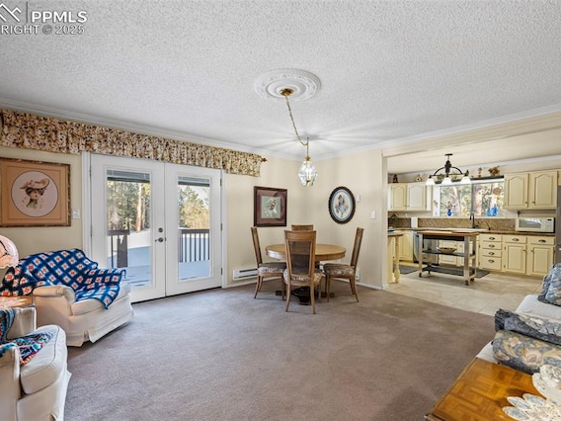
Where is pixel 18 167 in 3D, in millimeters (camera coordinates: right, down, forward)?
(-2901, -475, 2988)

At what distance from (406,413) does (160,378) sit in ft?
5.76

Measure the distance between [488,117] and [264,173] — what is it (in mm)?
3464

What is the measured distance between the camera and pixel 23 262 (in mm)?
2678

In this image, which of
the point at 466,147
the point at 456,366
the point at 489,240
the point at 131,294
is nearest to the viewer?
the point at 456,366

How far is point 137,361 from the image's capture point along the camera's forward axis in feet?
7.60

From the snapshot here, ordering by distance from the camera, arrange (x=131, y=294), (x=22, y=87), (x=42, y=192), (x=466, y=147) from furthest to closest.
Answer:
(x=466, y=147)
(x=131, y=294)
(x=42, y=192)
(x=22, y=87)

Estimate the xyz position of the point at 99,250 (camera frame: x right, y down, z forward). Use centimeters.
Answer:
(-235, 52, 350)

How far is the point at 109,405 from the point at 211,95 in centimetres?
270

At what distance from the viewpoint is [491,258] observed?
586 cm

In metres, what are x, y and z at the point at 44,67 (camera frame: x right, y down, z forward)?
(-1.97, -1.20, 2.26)

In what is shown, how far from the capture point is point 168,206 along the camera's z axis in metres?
4.06

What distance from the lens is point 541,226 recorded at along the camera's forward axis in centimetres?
540

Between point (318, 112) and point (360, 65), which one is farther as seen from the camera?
point (318, 112)

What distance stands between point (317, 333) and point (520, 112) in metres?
3.47

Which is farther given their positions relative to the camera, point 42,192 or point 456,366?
point 42,192

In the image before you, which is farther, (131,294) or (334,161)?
(334,161)

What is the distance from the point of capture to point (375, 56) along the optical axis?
82.9 inches

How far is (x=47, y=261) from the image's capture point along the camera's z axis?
2.88 m

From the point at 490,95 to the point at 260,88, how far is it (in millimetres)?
2338

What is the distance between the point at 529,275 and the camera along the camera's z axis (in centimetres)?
536

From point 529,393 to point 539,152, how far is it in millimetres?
5854

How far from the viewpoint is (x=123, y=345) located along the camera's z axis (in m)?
2.59
